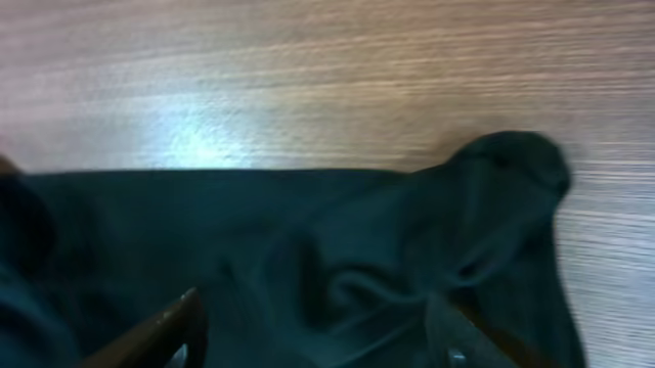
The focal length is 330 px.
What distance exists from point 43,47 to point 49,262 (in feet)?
0.570

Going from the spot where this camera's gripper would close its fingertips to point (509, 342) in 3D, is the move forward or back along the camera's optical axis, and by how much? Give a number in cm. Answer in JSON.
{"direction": "back", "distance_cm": 3.2}

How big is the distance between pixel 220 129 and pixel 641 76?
0.234 metres

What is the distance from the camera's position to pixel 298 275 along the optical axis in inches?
8.19

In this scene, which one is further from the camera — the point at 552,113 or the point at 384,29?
the point at 384,29

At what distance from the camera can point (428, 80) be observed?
187mm

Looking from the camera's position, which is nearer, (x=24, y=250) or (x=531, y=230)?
(x=531, y=230)

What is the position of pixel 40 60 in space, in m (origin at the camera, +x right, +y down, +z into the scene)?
(-0.229, -0.099, 0.265)

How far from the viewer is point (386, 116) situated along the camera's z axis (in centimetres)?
19.4

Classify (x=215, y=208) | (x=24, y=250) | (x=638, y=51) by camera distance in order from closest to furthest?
(x=638, y=51) → (x=215, y=208) → (x=24, y=250)

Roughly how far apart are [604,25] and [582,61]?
1.9 cm

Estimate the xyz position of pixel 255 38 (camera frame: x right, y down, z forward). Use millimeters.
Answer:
(-45, -94, 215)

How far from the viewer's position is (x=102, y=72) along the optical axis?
249 mm

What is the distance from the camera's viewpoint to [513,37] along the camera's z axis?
0.175 meters

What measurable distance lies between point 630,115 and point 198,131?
9.75 inches

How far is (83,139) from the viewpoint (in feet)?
0.839

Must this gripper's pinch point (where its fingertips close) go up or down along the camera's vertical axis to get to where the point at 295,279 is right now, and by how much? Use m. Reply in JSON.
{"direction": "down", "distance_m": 0.026}

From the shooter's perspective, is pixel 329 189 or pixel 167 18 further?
pixel 167 18

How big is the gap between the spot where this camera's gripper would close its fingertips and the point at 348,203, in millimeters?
108

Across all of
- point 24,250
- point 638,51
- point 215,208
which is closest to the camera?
point 638,51

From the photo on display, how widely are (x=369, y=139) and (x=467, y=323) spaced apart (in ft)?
0.453

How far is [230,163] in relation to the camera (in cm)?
22.2

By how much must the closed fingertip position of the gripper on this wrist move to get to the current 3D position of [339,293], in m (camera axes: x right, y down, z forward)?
(0.009, 0.032, 0.105)

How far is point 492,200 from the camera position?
167 mm

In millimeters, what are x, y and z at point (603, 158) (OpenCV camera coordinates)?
(141, -12, 166)

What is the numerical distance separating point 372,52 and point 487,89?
0.223ft

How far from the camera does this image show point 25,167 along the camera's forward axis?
273 mm
